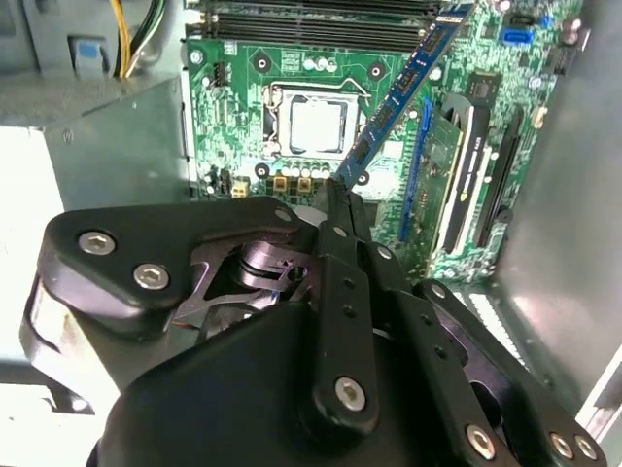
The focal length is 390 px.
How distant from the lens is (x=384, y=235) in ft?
1.020

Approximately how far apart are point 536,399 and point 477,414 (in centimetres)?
2.9

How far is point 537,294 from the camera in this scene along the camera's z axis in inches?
10.48

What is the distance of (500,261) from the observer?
0.316m

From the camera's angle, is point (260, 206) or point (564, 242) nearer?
point (260, 206)

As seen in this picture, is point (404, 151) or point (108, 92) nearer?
point (108, 92)

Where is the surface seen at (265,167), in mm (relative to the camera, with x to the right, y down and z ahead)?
(-33, -46, 286)

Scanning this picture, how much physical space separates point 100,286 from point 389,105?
148mm

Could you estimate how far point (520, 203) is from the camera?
29.1 centimetres

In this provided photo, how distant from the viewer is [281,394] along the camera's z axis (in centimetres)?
6.7

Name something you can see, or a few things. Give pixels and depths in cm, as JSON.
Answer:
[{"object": "green motherboard", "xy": [244, 67], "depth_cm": 25.4}, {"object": "silver processor socket", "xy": [317, 123], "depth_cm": 26.4}]

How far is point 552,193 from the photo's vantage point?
0.256m

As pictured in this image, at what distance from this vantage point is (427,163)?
25.0 cm

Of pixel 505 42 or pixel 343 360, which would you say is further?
pixel 505 42

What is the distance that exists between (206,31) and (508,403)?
0.823ft

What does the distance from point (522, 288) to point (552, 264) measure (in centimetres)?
4.0

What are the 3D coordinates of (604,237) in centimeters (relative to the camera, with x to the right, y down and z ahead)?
(16.3, 0.4, 21.0)

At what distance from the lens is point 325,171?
0.281 m
